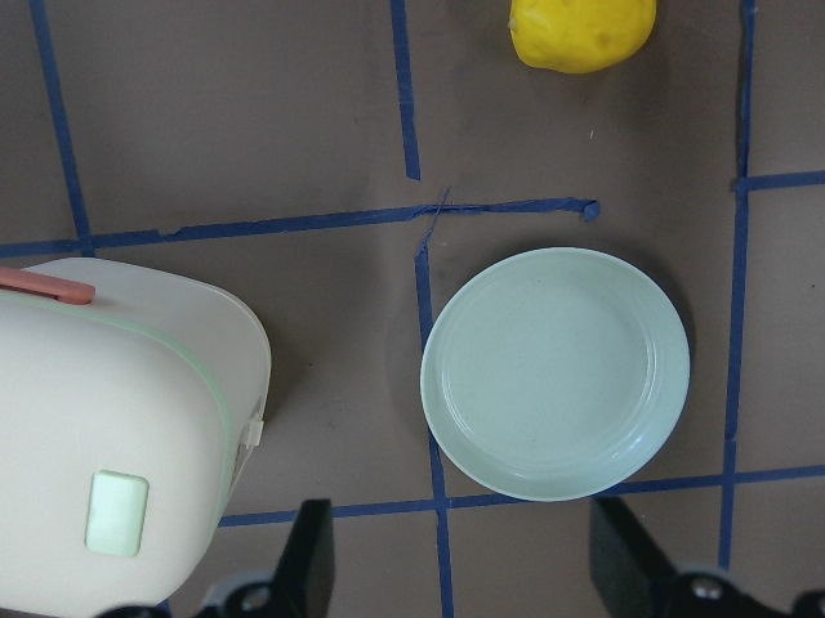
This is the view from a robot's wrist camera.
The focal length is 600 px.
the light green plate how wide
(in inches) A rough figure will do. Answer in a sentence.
The width across the light green plate works out to 8 inches.
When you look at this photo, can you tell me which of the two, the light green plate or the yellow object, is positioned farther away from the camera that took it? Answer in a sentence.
Between the light green plate and the yellow object, the one lying at greater depth is the light green plate.
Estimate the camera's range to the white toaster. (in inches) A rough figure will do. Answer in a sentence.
Measured from the camera, the white toaster is 11 inches away.
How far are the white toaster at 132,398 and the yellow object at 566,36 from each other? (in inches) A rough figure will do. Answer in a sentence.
The distance separating the white toaster at 132,398 and the yellow object at 566,36 is roughly 12 inches.
